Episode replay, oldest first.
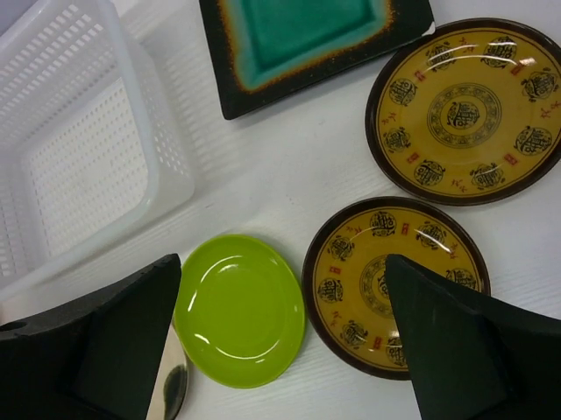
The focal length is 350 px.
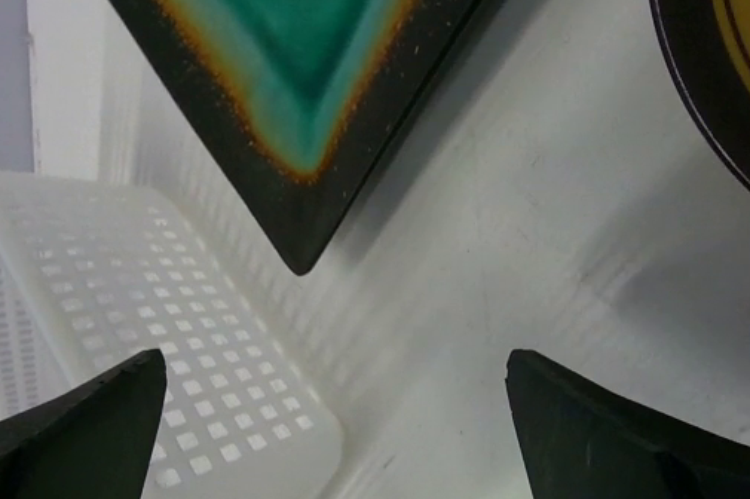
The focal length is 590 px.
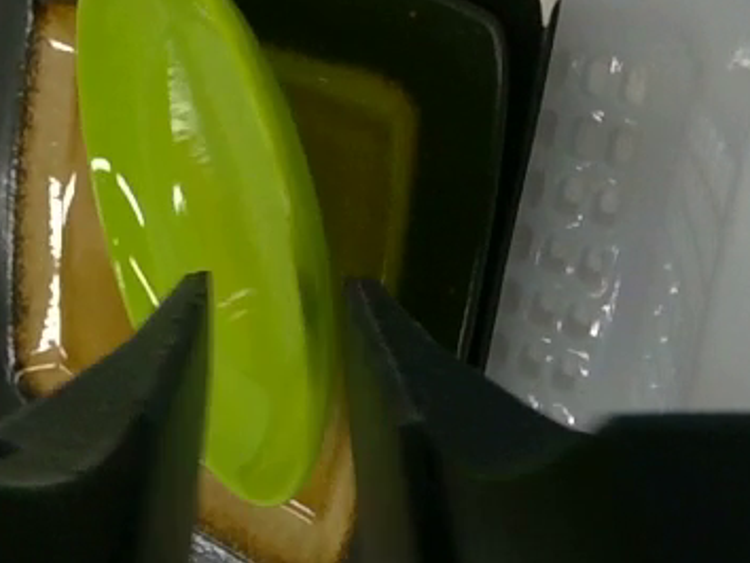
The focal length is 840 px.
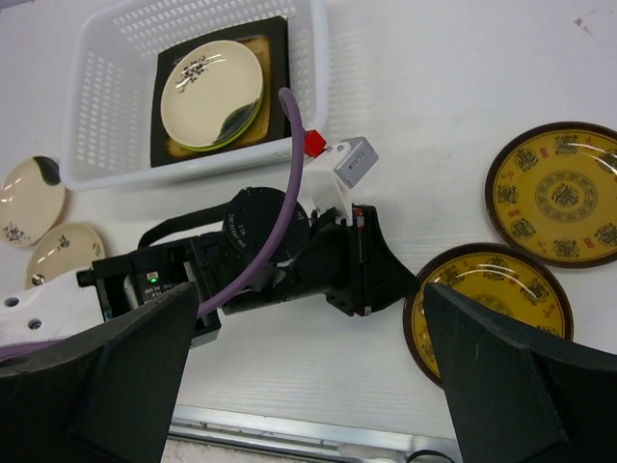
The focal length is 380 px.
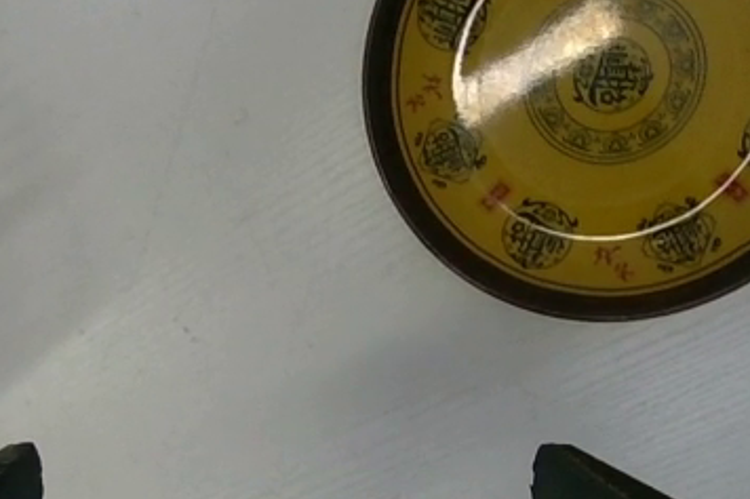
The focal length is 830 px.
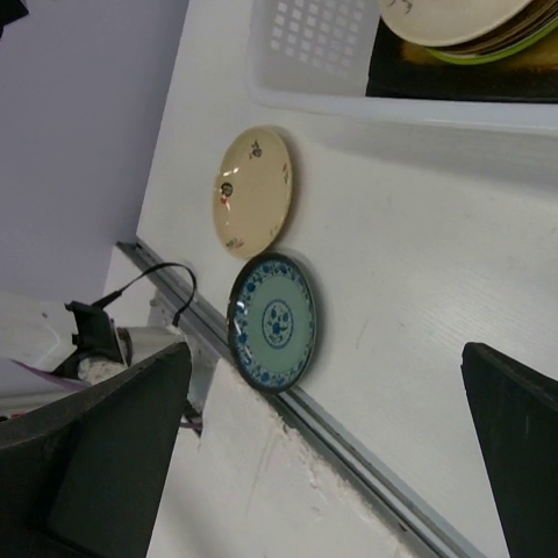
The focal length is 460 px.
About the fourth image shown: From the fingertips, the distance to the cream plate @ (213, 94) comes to 42.6 centimetres.
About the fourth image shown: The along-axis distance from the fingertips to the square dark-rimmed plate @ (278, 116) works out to 33.0 centimetres.
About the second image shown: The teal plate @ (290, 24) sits 13.0 centimetres from the gripper's fingertips.
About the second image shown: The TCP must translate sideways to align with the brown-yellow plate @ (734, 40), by 7.9 centimetres to the right.
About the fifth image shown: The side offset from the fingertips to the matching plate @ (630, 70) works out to 10.9 centimetres to the right.
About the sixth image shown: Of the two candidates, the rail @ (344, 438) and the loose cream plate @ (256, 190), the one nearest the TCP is the rail.
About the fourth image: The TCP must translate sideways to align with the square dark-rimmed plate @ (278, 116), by 3.8 centimetres to the left.
